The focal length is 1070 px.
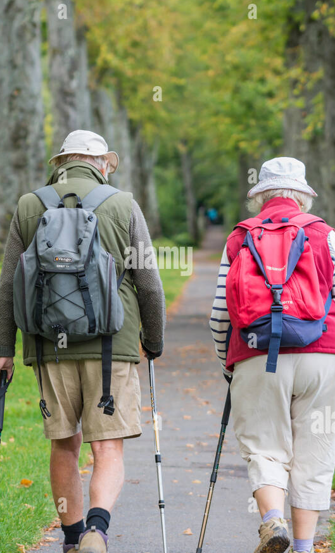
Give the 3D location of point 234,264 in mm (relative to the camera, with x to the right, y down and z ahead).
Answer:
(331, -58, 5270)

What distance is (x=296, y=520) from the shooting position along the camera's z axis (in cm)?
539

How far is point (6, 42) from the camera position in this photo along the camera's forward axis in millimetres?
21073

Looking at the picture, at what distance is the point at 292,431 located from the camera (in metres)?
5.37

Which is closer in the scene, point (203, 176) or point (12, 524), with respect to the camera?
point (12, 524)

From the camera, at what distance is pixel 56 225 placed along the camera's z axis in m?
5.12

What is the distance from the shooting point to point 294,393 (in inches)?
208

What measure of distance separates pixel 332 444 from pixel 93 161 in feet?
6.18

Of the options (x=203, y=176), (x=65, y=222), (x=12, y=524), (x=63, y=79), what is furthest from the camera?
(x=203, y=176)

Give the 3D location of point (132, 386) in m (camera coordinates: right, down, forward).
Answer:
(-0.18, 0.55, 5.36)

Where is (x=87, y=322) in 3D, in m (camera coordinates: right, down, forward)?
(-0.38, 0.22, 5.07)

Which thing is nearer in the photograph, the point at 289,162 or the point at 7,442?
the point at 289,162

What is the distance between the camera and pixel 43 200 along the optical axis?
532 cm

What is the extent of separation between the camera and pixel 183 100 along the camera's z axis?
178 ft

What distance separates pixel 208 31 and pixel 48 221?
33642 mm

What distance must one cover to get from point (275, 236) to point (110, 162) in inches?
40.2

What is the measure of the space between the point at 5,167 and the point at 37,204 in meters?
16.6

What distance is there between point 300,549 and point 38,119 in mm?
16984

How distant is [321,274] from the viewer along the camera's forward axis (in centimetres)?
525

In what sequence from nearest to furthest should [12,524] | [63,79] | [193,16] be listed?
1. [12,524]
2. [63,79]
3. [193,16]

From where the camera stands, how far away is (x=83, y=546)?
5002 mm

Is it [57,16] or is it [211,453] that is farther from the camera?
[57,16]

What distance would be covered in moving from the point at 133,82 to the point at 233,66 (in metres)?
4.71
